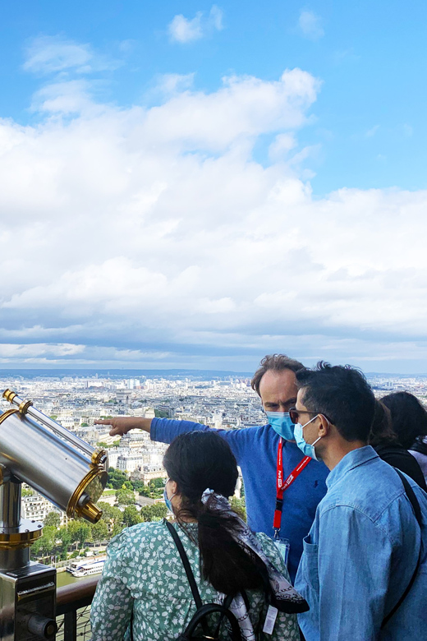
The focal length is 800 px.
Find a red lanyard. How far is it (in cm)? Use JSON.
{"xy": [284, 485], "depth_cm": 283.0}
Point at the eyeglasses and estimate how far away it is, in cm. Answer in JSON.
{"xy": [298, 412], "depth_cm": 250.4}
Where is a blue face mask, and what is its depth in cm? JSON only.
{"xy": [303, 442], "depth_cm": 255.7}
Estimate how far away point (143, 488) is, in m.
3.540
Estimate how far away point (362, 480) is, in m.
2.221
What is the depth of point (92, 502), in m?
1.927
